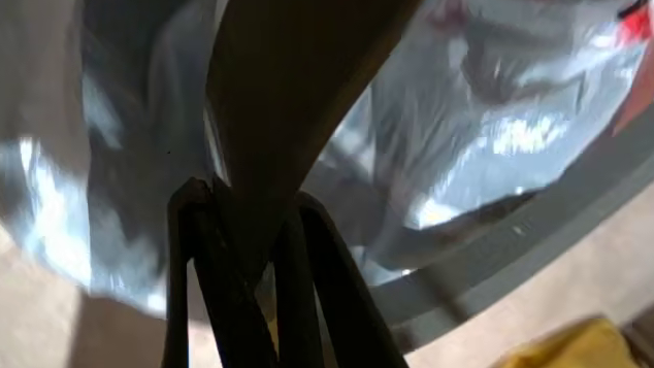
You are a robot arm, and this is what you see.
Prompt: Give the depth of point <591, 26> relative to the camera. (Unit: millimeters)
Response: 246 mm

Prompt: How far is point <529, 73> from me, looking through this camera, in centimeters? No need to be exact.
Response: 25 cm

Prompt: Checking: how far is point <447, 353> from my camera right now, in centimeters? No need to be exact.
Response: 72 cm

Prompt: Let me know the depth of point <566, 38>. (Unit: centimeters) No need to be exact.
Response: 24 cm

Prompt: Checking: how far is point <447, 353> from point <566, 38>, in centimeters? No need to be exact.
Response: 53 cm

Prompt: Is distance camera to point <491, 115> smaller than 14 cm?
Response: no

